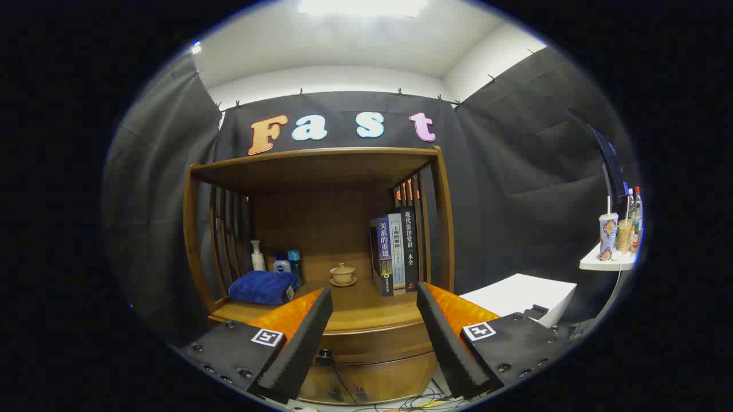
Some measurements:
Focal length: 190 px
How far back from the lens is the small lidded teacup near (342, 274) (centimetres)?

57.3 cm.

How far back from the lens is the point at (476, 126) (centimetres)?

124.4 cm.

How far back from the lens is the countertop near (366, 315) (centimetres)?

37.8 cm.

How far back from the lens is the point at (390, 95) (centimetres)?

131.8 cm.

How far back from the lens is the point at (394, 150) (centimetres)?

37.4 cm.

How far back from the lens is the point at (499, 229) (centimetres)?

106.5 cm.

